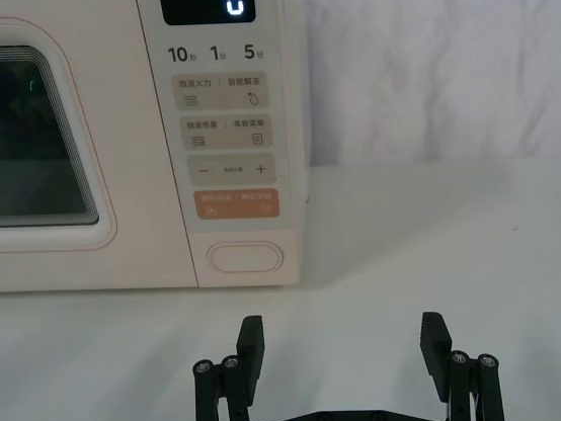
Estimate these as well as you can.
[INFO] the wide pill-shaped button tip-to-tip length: 5.5 cm
